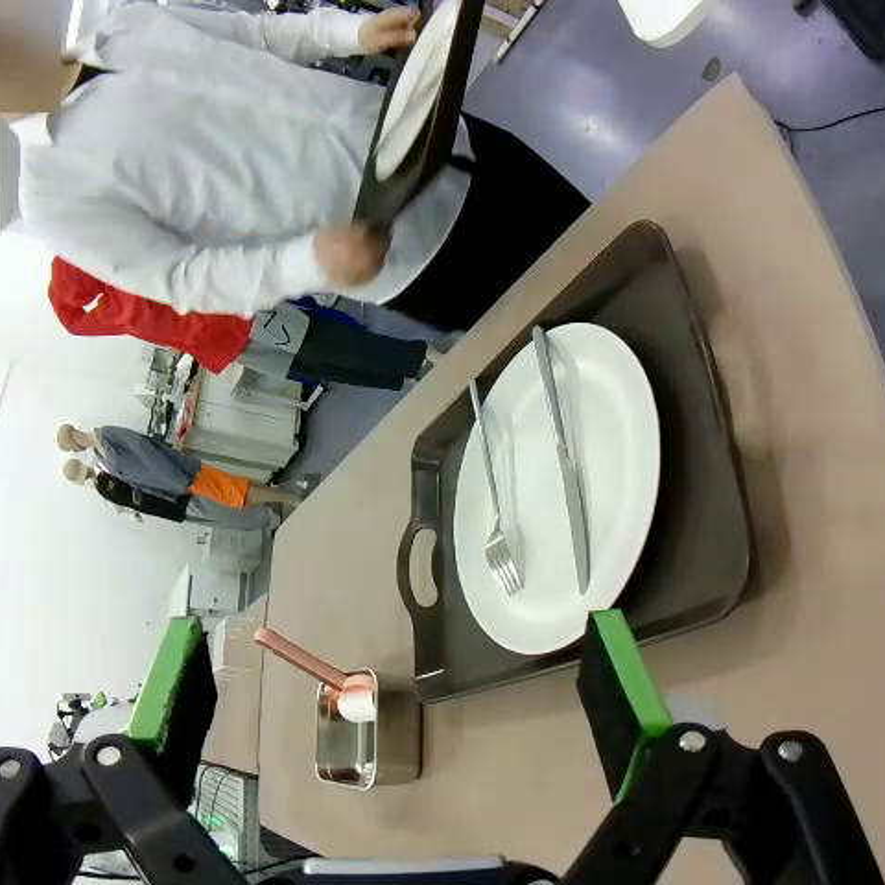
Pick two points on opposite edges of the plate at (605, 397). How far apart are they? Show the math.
True size: about 25.3 cm
Opposite edges: (521, 651), (593, 325)
Size in the image = sqrt((593 - 521)^2 + (651 - 325)^2) = 334 px
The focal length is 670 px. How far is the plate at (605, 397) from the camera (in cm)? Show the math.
Distance from the camera = focal length * true size / size in the image = 670 * 25.3 / 334 = 50.8 cm
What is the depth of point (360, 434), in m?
3.909
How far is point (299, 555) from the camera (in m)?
1.161
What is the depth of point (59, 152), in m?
0.685
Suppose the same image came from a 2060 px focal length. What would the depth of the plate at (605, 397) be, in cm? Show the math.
Distance from the camera = focal length * true size / size in the image = 2060 * 25.3 / 334 = 156.0 cm
